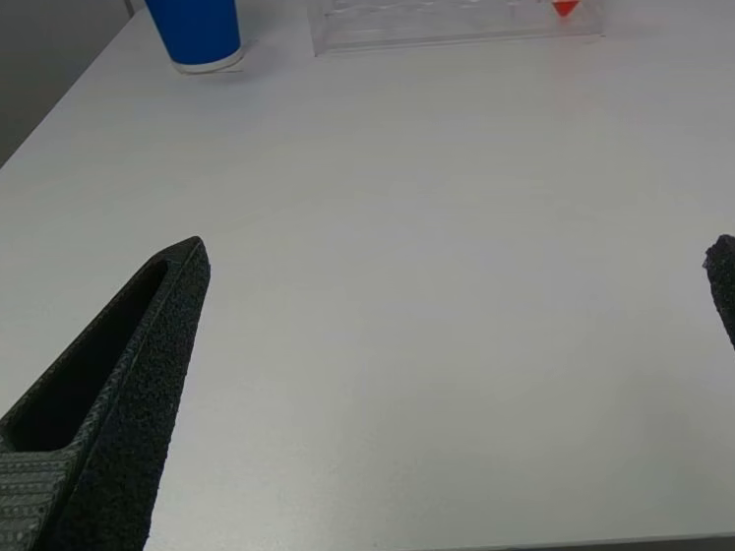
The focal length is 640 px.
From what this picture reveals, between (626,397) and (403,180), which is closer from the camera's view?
(626,397)

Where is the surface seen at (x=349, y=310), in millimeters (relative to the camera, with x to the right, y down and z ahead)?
(-8, 16, 302)

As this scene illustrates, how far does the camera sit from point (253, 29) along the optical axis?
60.1 cm

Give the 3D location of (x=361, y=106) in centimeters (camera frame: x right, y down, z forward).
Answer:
(-0.3, -12.1, 45.6)

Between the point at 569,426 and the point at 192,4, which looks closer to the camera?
the point at 569,426

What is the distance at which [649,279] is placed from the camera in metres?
0.293

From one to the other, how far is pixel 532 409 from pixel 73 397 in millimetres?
196

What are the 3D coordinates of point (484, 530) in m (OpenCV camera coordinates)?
(0.040, 0.087, 0.214)

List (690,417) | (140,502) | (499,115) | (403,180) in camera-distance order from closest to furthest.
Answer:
(140,502), (690,417), (403,180), (499,115)

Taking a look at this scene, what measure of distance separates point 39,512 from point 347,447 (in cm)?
18.4

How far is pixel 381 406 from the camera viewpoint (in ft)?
0.847

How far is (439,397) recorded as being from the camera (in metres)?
0.258

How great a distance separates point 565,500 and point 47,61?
815 mm

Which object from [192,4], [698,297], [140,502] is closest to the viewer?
[140,502]

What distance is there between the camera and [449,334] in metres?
0.283

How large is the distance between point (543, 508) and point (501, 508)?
0.048 feet

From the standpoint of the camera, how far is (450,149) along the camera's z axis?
1.315 feet

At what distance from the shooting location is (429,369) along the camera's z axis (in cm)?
26.9

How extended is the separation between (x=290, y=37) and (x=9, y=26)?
0.413 meters

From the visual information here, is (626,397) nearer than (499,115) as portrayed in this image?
Yes

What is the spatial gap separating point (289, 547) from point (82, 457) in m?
0.161

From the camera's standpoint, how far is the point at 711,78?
43.7 centimetres

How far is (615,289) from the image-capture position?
29.1 cm
